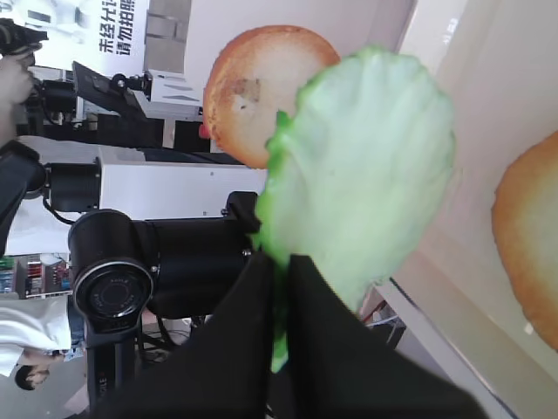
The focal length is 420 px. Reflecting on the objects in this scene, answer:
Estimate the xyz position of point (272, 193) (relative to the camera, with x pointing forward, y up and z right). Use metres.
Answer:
(0.117, 0.001, -0.003)

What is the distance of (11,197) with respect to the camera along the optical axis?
1.026ft

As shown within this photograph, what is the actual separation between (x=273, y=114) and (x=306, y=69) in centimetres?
3.5

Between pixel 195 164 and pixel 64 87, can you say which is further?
pixel 64 87

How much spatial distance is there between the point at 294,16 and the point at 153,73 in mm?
887

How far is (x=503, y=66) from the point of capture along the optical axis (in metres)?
0.195

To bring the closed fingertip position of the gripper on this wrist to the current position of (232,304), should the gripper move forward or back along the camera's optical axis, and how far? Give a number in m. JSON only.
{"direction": "back", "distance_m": 0.033}

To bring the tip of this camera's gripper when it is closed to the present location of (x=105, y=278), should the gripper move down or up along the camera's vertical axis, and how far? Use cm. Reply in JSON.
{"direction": "down", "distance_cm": 4.2}

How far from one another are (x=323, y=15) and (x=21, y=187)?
0.255m

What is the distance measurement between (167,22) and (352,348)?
2973 mm

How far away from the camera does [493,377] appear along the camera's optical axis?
181 mm

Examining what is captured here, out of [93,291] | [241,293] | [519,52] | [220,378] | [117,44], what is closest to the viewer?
[220,378]

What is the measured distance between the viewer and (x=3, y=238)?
0.317 m

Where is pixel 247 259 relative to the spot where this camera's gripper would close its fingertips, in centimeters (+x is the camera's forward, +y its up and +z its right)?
(29.5, -3.7, -3.3)

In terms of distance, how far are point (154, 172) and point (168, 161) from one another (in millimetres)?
121

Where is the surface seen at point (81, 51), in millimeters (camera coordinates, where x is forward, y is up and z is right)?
(2607, 874, -1215)

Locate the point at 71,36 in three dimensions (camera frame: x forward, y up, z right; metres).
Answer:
(2.545, 0.946, -1.242)

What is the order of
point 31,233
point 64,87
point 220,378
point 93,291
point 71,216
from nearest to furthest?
point 220,378 < point 93,291 < point 71,216 < point 31,233 < point 64,87

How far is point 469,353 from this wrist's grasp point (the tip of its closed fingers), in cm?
11.6

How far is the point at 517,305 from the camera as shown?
19.0 centimetres

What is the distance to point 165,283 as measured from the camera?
389 millimetres

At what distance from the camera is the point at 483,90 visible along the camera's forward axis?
20.4cm

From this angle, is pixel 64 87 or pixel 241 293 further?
pixel 64 87

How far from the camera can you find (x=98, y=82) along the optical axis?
1119 mm

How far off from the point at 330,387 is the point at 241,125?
22.0 cm

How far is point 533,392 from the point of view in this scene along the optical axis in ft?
0.570

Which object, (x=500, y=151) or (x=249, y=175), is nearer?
(x=500, y=151)
